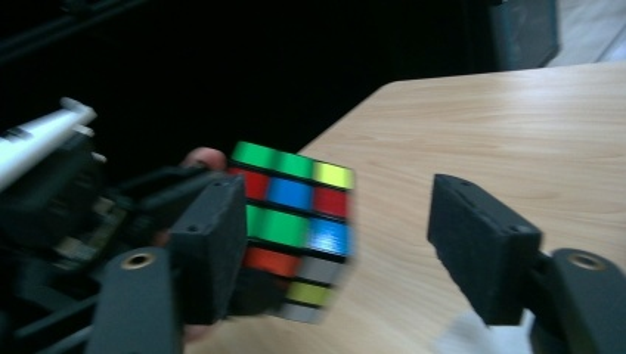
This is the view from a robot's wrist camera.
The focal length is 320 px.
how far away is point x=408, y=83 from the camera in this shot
60.5 cm.
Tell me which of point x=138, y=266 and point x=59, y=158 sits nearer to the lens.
Point x=138, y=266.
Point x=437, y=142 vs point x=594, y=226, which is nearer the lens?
Point x=594, y=226.
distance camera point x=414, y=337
22.1 cm.
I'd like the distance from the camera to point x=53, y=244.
14.0 cm.
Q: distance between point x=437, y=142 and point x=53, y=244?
38.3 cm.
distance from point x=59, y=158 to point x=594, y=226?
33.0 cm.
